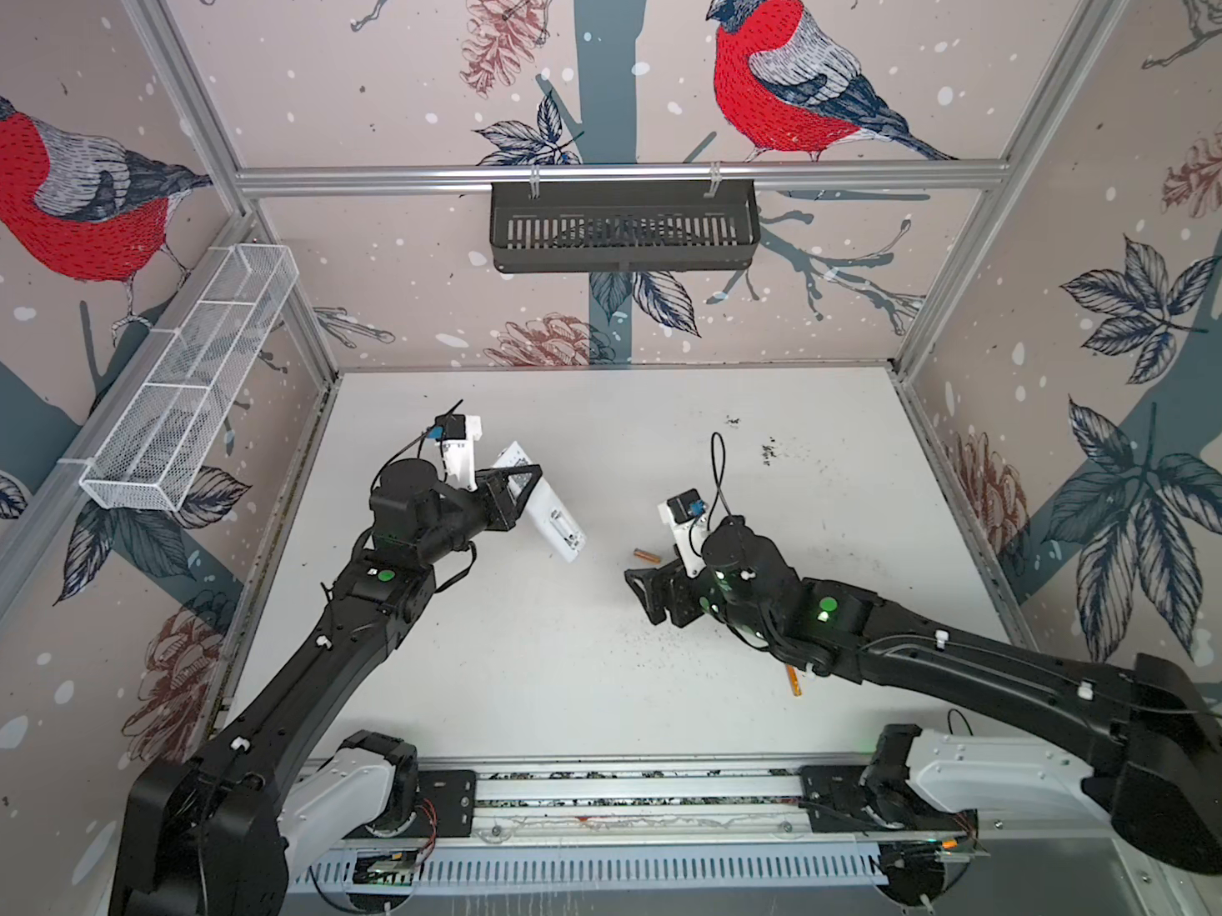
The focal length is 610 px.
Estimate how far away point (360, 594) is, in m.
0.579
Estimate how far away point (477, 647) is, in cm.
89.3
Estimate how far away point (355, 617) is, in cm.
55.2
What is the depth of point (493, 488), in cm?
68.8
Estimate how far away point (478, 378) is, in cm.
126.7
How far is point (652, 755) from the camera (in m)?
0.795
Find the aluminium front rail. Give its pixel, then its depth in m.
(565, 805), 0.762 m
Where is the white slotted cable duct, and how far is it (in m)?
(868, 869), 0.704 m
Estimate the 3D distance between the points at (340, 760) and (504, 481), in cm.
33.1
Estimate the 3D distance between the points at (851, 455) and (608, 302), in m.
0.538
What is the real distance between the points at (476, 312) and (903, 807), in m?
1.006
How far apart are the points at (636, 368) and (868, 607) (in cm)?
81.6
